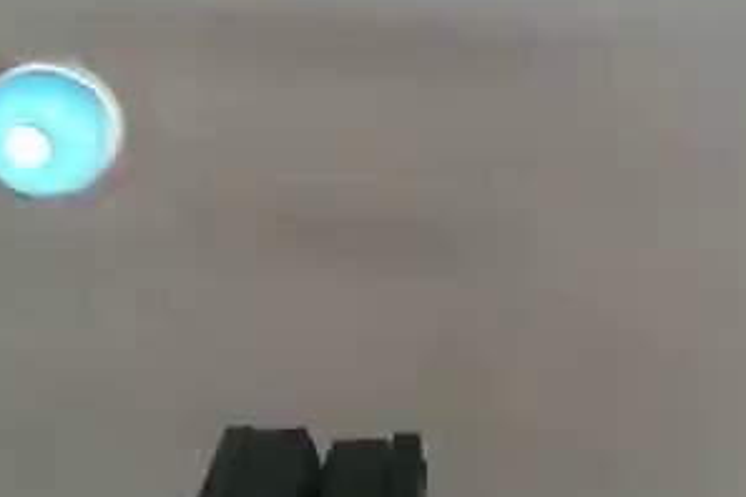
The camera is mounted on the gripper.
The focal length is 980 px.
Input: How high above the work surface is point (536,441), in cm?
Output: 0.0 cm
